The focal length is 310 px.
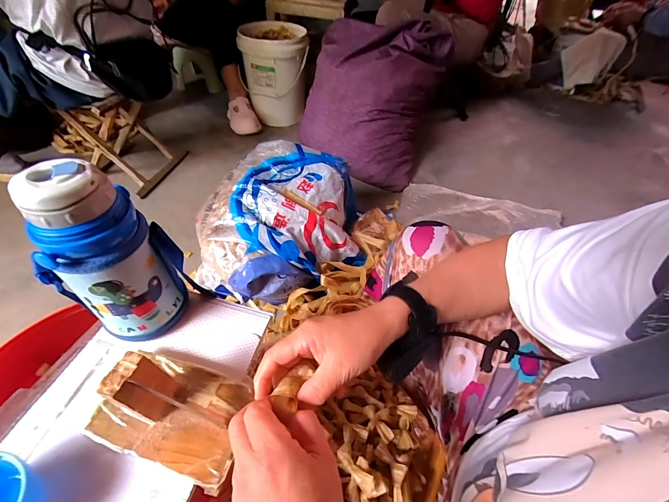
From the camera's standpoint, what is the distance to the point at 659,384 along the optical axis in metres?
0.202

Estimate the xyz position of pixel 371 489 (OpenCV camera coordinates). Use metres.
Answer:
(0.046, 0.299, 0.388)

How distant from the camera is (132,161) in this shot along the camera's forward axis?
46.43 inches

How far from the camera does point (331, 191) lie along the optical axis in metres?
0.817

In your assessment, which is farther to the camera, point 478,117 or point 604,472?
point 478,117

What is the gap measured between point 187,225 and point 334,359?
0.911 metres

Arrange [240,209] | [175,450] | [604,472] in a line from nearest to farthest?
[604,472], [175,450], [240,209]

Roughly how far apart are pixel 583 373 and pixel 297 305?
1.985 ft

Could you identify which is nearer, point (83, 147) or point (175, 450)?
point (175, 450)

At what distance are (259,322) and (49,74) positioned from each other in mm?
950

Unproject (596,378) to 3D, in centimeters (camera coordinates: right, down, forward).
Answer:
(20.8, 10.2, 25.0)

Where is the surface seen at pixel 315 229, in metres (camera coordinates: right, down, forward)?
(-0.046, -0.051, 0.733)

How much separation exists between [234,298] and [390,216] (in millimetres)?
550

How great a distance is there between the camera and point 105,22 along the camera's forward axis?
2.593ft

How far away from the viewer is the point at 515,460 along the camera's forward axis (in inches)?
11.09

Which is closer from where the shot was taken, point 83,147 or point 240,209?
point 240,209

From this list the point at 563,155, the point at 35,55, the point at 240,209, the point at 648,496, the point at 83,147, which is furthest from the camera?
the point at 563,155

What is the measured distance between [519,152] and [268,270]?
141.6cm

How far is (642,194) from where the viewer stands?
1.257 metres

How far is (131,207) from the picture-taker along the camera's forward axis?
304mm

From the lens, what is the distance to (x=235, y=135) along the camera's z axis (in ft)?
4.475

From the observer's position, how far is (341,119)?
111.3cm

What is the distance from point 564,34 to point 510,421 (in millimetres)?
2589
